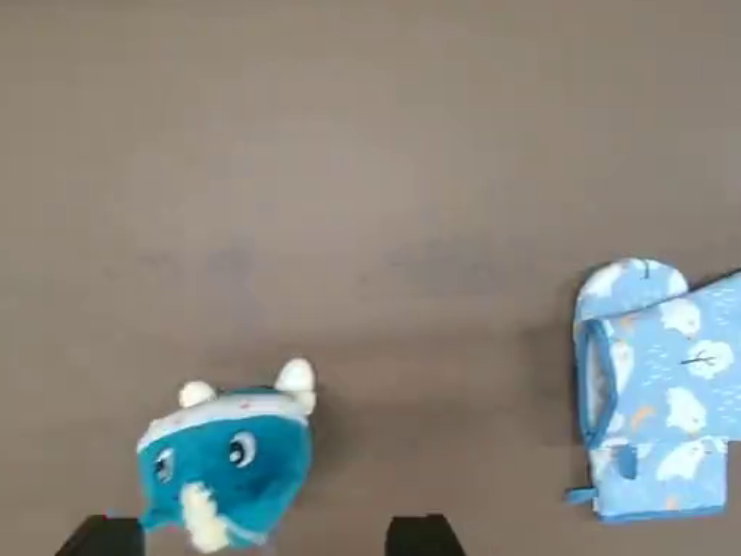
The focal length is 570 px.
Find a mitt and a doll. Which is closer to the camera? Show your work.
Mitt: pixel (671, 395), depth: about 52.7 cm
Doll: pixel (226, 454), depth: about 41.5 cm
Compare the depths: 41.5 < 52.7
Closer to the camera: doll
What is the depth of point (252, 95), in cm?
53.8
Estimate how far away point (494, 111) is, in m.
0.533
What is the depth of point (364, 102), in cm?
53.6
